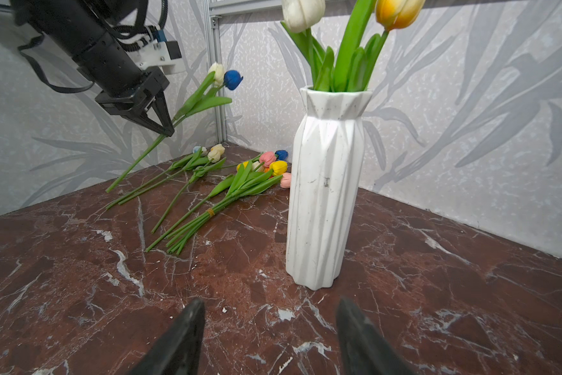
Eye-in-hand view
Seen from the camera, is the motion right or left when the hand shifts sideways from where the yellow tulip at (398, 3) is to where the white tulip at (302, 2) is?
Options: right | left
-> left
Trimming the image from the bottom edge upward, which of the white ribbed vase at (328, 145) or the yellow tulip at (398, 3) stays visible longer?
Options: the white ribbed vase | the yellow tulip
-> the yellow tulip
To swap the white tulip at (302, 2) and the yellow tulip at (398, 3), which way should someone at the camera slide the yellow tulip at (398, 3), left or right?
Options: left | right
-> left
